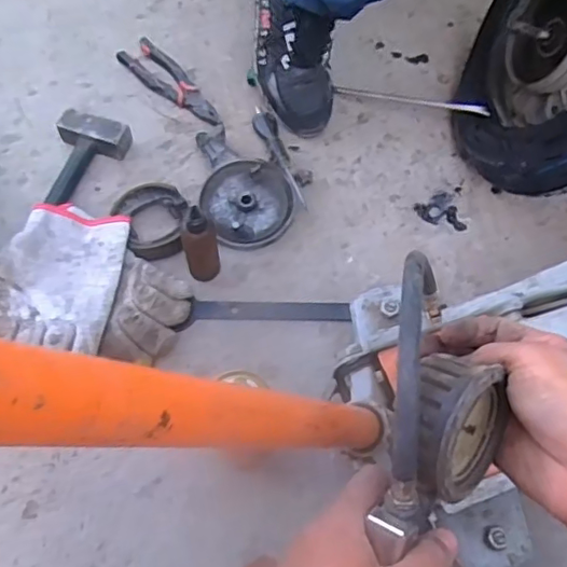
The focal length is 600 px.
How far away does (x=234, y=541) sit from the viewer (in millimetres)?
625

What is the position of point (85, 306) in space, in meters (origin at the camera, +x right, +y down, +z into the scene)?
(-0.223, 0.026, 0.683)

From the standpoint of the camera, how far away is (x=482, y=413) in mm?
339

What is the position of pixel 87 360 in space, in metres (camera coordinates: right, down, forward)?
(-0.067, 0.026, 0.207)

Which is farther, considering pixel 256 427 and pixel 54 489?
pixel 54 489

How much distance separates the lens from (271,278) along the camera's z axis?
2.490 feet

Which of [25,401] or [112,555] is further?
[112,555]

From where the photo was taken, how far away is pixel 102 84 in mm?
853

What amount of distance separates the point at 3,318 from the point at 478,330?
0.516 metres

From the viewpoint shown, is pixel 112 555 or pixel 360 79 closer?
pixel 112 555

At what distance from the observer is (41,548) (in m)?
0.632

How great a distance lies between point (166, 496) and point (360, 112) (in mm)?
576

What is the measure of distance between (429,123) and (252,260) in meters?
0.335

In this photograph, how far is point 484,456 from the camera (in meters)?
0.345

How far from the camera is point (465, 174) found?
83.4cm

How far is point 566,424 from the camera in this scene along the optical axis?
11.63 inches

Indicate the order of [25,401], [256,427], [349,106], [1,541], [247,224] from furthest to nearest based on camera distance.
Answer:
[349,106], [247,224], [1,541], [256,427], [25,401]

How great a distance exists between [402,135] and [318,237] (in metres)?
0.208

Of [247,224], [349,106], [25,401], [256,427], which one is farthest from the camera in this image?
[349,106]

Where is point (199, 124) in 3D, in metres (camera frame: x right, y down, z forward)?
(-0.116, -0.221, 0.841)

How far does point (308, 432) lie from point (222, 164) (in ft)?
1.675

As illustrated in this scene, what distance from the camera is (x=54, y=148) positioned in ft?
2.663

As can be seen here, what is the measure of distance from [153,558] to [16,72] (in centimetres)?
67.5
